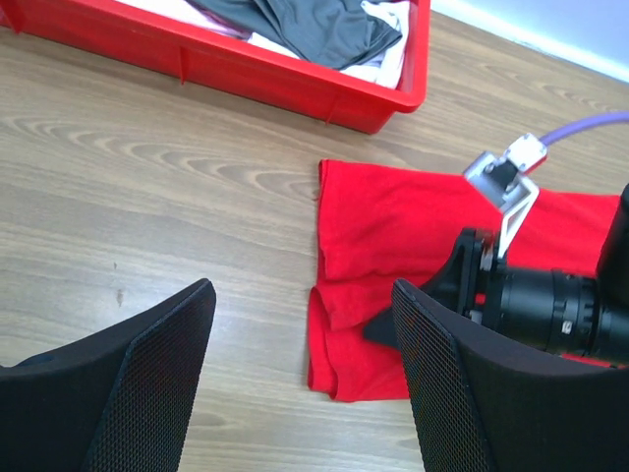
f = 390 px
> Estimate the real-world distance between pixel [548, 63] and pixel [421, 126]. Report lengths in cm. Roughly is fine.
Pixel [548, 63] and pixel [421, 126] are 26 cm apart.
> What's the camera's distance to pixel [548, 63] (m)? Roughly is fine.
Pixel [548, 63] sits 0.54 m from the camera.
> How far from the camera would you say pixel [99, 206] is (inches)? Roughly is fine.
The camera is separated from pixel [99, 206] by 13 in.
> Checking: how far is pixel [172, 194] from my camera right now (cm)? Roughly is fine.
Seen from the camera, pixel [172, 194] lies at a depth of 34 cm.
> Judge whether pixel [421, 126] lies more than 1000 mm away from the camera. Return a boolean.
false
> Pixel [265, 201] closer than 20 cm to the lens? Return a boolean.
false
